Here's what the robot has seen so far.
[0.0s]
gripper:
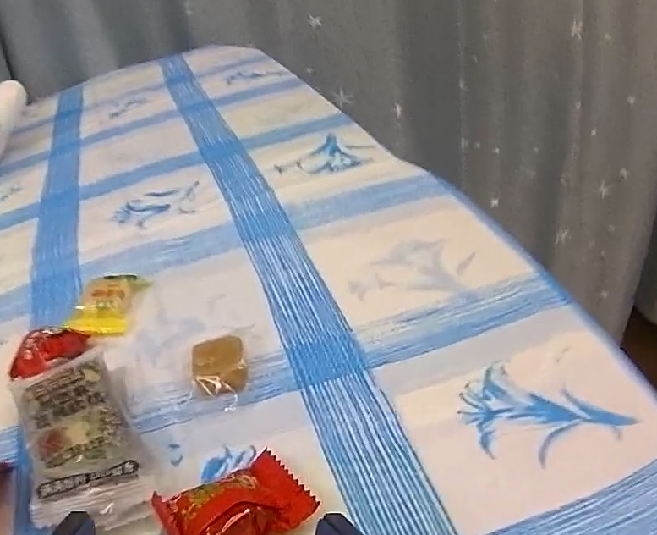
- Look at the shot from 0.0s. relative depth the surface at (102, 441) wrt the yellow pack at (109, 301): -92 mm
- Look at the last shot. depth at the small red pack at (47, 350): 258 mm
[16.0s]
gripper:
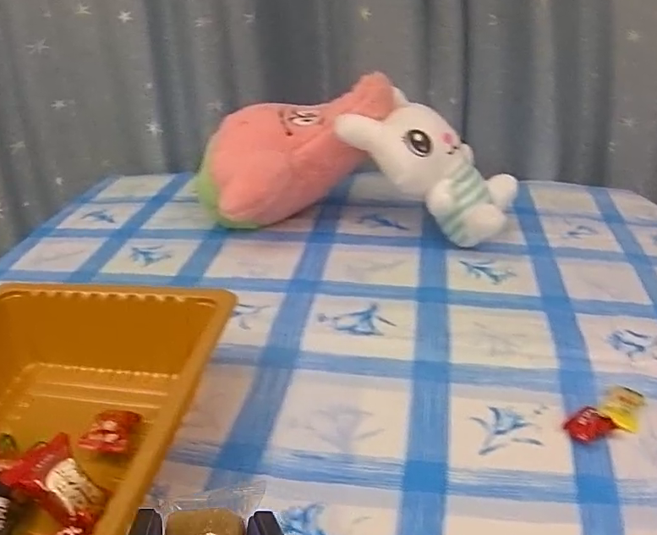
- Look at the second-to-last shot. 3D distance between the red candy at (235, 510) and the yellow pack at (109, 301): 150 mm
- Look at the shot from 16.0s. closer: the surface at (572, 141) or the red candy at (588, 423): the red candy at (588, 423)
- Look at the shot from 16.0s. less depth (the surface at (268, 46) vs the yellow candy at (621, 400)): the yellow candy at (621, 400)
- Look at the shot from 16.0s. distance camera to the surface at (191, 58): 885 mm
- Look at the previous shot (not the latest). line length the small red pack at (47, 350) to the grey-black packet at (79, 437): 70 mm
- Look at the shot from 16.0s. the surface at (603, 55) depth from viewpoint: 821 mm
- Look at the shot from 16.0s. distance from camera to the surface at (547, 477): 379 mm
